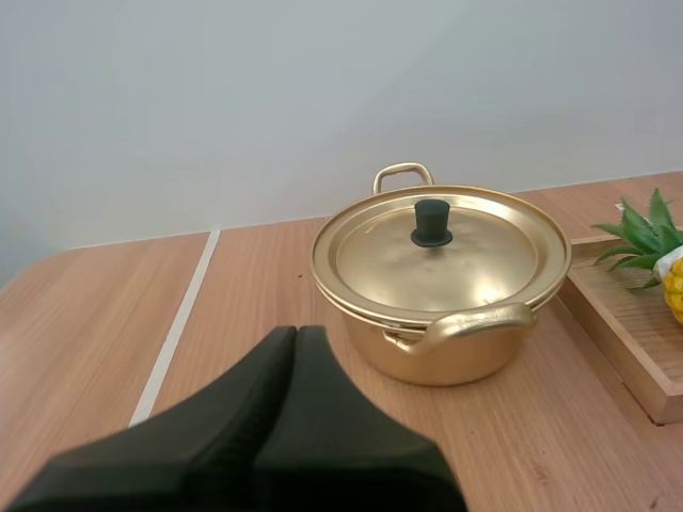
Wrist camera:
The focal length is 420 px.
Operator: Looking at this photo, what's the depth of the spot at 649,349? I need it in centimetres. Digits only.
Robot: 26.8
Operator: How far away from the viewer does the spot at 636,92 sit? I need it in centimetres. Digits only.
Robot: 43.8
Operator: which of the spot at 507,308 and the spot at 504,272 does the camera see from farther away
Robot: spot at 504,272
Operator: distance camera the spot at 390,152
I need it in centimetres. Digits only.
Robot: 46.0
